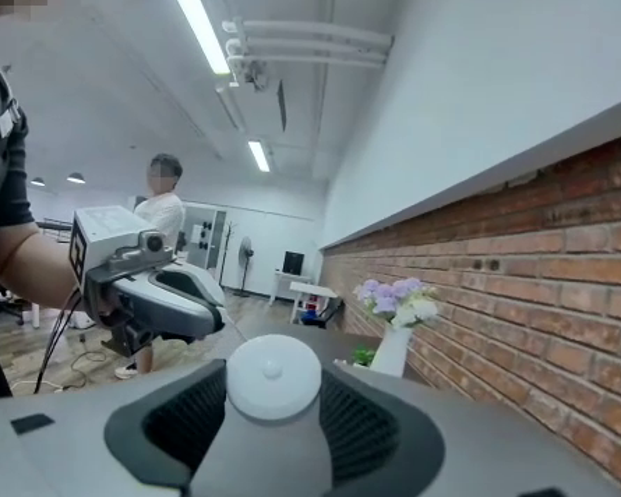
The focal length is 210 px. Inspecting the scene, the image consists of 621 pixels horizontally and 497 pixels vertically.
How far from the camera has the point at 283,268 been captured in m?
4.415

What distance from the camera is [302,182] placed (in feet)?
16.030

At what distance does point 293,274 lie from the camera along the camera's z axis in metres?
4.405

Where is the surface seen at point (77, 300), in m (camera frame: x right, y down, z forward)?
(-0.238, 0.052, 0.134)

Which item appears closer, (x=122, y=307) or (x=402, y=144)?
(x=122, y=307)

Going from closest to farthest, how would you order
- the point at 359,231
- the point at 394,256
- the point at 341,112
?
the point at 394,256 → the point at 359,231 → the point at 341,112

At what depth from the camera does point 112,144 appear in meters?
3.110

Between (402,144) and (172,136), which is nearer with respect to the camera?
(402,144)

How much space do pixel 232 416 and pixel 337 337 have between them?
0.768 m

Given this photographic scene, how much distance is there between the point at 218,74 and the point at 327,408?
8.474ft

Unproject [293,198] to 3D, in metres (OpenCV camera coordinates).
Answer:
(-0.372, -1.160, 4.863)

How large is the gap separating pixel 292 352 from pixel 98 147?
19.076ft

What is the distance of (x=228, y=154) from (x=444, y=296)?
15.987 ft

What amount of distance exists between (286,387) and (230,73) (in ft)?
8.133

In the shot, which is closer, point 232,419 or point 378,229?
point 232,419

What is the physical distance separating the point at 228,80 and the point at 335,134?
1729 millimetres

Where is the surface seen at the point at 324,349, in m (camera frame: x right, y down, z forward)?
(0.069, 0.429, 0.848)

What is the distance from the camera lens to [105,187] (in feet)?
10.908

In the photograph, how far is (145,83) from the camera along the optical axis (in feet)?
6.615

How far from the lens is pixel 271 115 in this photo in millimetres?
2331

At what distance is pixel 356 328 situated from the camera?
64.26 inches

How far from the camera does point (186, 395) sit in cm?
5.7

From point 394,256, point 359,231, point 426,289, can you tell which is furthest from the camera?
point 359,231
